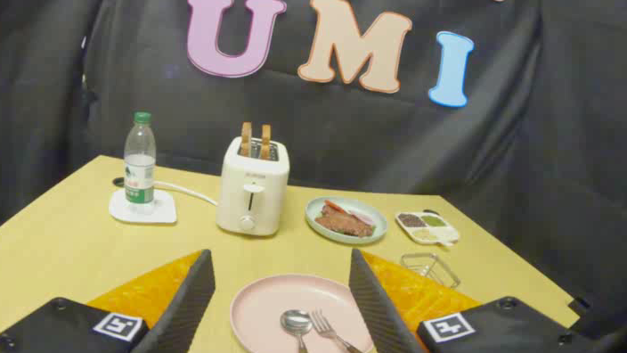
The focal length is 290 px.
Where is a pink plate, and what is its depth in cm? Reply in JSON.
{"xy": [276, 294], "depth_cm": 38.2}
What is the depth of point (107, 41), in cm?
75.5
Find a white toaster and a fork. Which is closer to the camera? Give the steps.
White toaster: at (253, 178), depth ≈ 50.7 cm
Fork: at (320, 321), depth ≈ 34.1 cm
Depths: 34.1 < 50.7
Answer: fork
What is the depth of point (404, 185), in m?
0.983
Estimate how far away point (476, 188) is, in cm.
102.3
